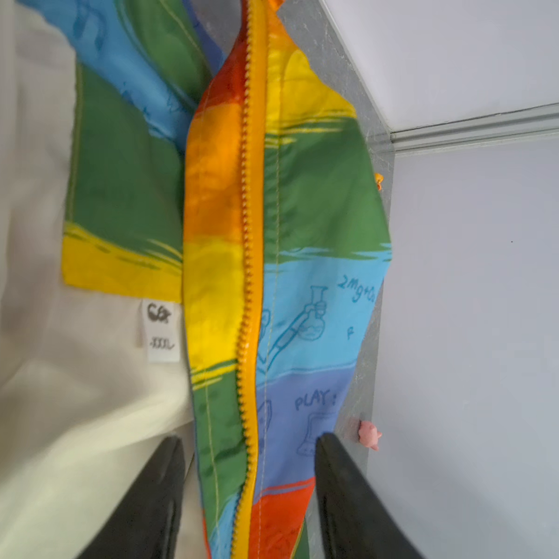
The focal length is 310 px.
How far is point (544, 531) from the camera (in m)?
0.491
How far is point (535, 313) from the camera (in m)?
0.501
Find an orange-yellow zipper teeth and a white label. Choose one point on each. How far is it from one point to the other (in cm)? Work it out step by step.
Orange-yellow zipper teeth: at (255, 255), depth ≈ 12.0 cm
White label: at (159, 311), depth ≈ 11.3 cm
Offset in the image plane ≈ 4.0 cm
Depth offset = 12.0 − 11.3 = 0.7 cm
Straight-line distance = √(offset in the image plane² + depth offset²) = √(4.0² + 0.7²) = 4.1 cm
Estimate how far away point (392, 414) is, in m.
0.600
